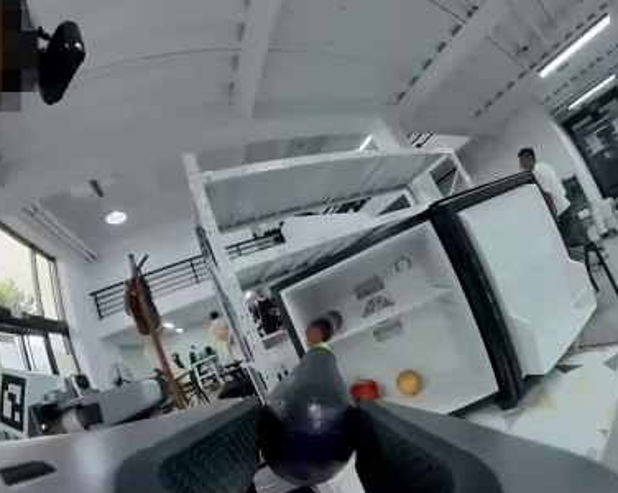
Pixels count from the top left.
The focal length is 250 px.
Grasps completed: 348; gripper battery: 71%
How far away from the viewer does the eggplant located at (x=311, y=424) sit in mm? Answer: 87
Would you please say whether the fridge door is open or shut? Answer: It is open
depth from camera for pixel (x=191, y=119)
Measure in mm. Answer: 1761
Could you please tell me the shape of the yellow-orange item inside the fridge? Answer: Round, like a ball
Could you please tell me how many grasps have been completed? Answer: 348 grasps have been completed.
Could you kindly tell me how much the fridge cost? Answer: The photo can't show its price
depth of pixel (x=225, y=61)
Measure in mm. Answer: 1514
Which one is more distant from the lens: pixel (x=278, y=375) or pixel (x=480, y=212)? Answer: pixel (x=278, y=375)
